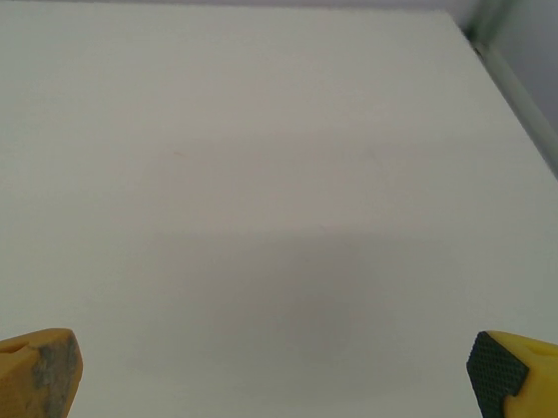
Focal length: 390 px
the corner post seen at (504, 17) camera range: 49.8 centimetres
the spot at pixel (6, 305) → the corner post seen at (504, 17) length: 60.7 centimetres
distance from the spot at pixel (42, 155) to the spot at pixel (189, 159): 11.0 centimetres
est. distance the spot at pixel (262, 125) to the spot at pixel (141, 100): 10.8 centimetres
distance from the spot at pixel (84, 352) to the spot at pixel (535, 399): 21.5 centimetres
